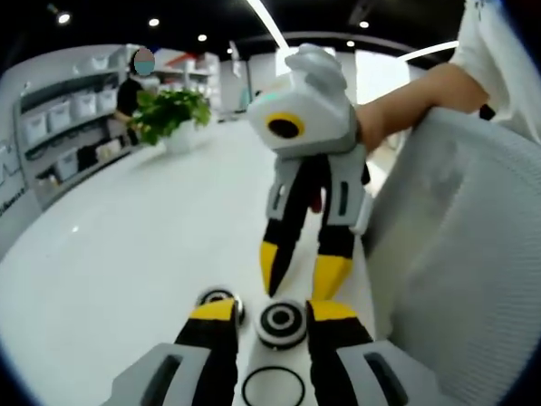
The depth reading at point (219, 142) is 31.9 inches.
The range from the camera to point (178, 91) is 24.1 inches.
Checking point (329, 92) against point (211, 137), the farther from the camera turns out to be point (211, 137).
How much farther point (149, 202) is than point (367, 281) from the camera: 7.5 inches.
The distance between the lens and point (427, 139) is 6.4 inches.
